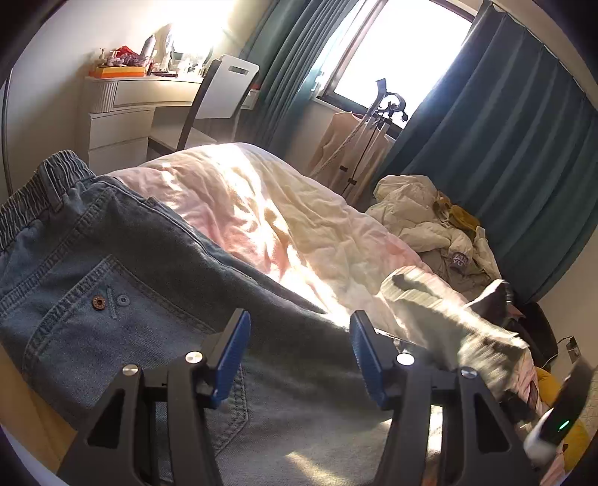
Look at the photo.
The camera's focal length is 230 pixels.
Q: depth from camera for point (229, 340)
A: 87 mm
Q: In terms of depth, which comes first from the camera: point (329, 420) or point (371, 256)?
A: point (329, 420)
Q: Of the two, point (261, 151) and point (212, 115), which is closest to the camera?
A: point (261, 151)
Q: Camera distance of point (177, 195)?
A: 312 mm
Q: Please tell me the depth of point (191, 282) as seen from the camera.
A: 184 mm
